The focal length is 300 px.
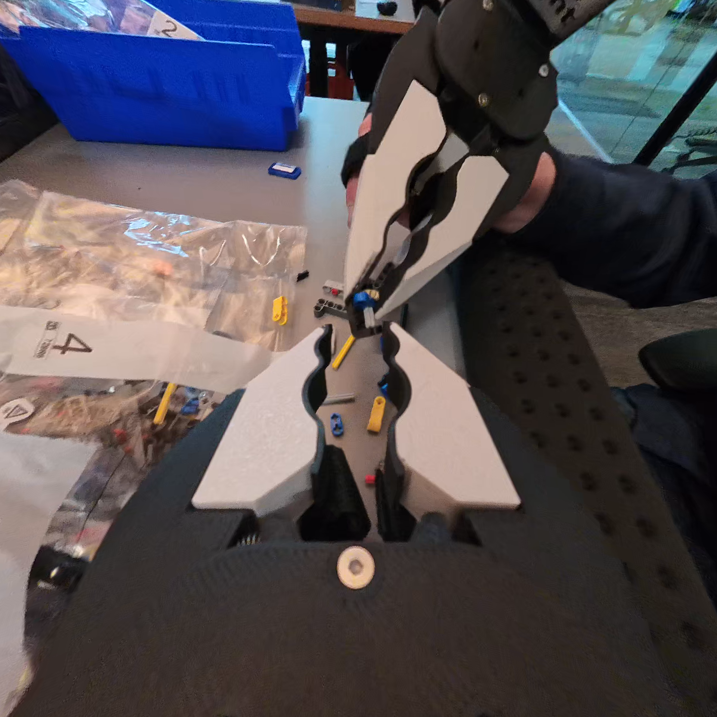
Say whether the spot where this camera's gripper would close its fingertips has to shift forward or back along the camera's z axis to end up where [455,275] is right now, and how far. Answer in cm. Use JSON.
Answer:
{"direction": "forward", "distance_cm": 12.0}

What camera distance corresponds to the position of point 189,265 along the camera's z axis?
0.23m

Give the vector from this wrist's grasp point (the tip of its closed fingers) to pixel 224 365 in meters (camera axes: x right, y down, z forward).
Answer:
(-0.086, 0.020, 0.041)

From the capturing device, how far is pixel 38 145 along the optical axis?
37.2 centimetres

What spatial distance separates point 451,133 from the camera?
0.531 ft

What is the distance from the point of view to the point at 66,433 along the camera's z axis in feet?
0.49

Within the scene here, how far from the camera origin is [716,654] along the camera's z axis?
0.13 m

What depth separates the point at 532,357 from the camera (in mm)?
215

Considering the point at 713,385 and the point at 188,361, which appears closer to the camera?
the point at 188,361

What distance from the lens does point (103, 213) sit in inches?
9.23

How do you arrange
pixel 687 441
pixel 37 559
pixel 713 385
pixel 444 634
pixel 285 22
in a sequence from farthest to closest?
1. pixel 285 22
2. pixel 713 385
3. pixel 687 441
4. pixel 37 559
5. pixel 444 634

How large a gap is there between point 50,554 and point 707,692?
0.27 meters

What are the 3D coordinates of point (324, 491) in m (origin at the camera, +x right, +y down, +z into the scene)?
(-0.019, 0.075, 0.169)

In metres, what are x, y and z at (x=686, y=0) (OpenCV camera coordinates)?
(3.066, -3.345, 2.811)

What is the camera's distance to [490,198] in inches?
6.04

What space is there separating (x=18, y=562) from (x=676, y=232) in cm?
42.9

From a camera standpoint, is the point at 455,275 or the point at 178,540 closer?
the point at 178,540

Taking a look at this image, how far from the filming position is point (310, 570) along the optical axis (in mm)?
49

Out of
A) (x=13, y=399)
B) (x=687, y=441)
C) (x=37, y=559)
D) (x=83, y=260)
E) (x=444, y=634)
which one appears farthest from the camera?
(x=687, y=441)

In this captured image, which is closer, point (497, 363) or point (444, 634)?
point (444, 634)

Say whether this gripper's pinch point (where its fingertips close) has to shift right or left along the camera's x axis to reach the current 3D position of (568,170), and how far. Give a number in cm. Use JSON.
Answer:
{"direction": "right", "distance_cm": 16.6}

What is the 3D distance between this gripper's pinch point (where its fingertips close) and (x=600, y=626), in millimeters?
125

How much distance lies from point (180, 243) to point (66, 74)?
0.951 feet

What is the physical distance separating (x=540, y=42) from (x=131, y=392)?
281 mm

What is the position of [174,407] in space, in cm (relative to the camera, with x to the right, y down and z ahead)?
(-11.3, 3.0, 18.5)

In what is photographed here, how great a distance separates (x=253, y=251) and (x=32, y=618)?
9.47 inches

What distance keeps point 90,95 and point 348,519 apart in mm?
517
